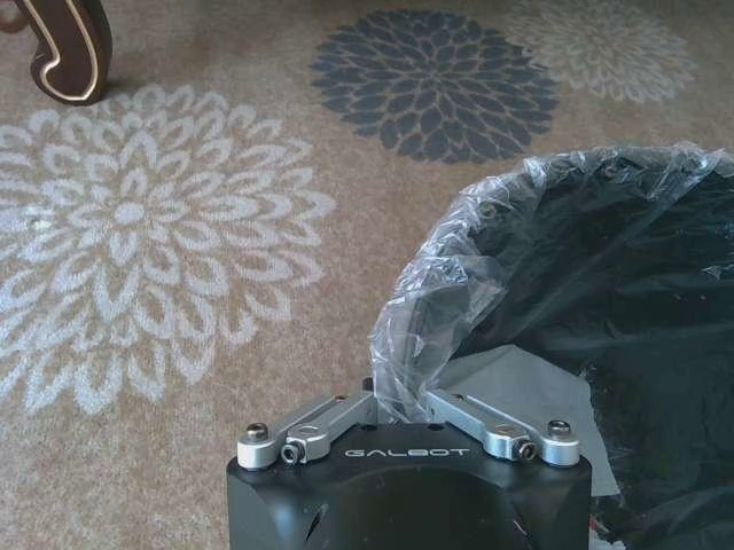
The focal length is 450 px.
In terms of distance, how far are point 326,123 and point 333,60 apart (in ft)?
0.47

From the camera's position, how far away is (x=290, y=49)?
2.251 ft

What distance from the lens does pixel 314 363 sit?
0.43 m

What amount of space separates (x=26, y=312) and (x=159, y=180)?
0.20 meters

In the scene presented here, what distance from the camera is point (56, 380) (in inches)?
15.75

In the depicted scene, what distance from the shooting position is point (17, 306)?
16.99 inches

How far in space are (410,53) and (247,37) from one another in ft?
0.83

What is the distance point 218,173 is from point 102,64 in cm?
19.8

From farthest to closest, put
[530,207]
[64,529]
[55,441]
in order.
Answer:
[55,441] > [64,529] > [530,207]

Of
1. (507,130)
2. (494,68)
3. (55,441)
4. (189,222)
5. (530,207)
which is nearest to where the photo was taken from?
(530,207)

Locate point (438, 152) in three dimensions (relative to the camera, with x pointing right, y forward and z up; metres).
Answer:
(0.093, 0.601, 0.171)

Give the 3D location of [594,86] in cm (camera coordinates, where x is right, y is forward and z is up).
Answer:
(36.1, 71.7, 31.2)

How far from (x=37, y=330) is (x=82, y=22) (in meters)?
0.35

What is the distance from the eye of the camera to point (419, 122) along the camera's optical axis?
63.0 cm

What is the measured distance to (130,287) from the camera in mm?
455

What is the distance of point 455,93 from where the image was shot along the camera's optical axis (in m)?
0.67

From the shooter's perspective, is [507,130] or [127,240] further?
[507,130]

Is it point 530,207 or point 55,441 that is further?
point 55,441

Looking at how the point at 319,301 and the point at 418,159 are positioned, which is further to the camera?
the point at 418,159

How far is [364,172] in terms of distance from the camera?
0.57 meters

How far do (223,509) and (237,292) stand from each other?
0.20 meters

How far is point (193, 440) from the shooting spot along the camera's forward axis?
0.39 metres

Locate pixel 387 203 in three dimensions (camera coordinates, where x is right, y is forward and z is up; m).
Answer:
(0.022, 0.547, 0.094)
